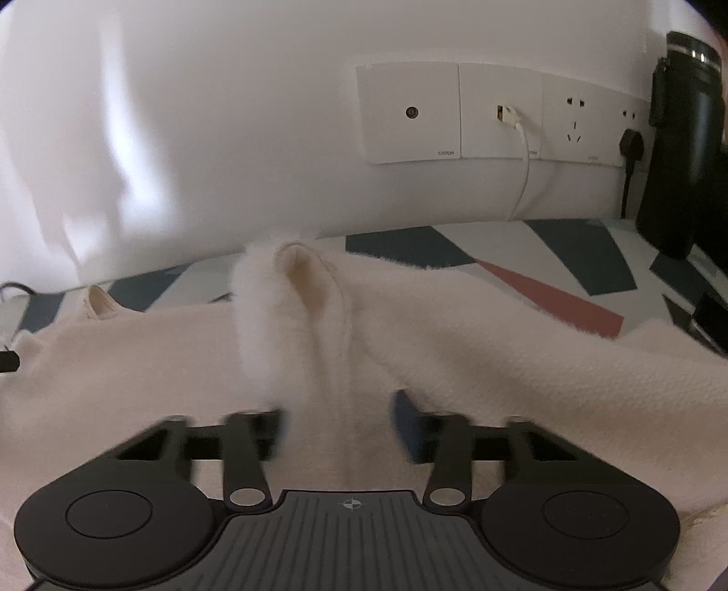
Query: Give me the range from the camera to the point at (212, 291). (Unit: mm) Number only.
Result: 280
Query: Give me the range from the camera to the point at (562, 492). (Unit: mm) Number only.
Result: 51
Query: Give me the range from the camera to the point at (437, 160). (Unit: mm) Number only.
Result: 277
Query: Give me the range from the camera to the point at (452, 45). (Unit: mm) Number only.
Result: 206
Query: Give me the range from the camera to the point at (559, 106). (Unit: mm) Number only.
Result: 233
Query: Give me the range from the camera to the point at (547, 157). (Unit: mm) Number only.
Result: 269
